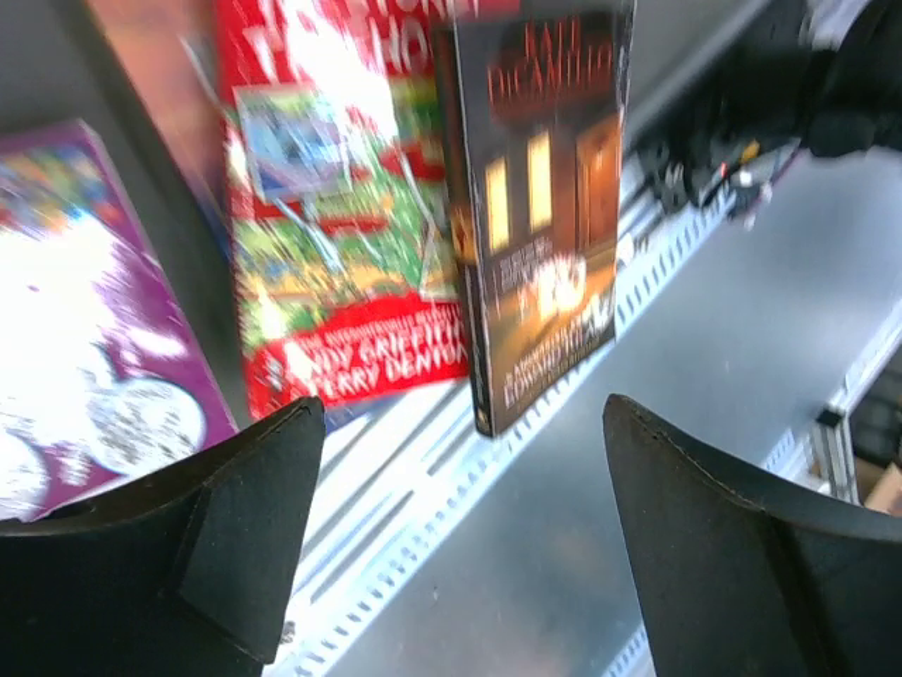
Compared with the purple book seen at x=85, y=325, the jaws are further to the right in the image.
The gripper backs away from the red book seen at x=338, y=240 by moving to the right.
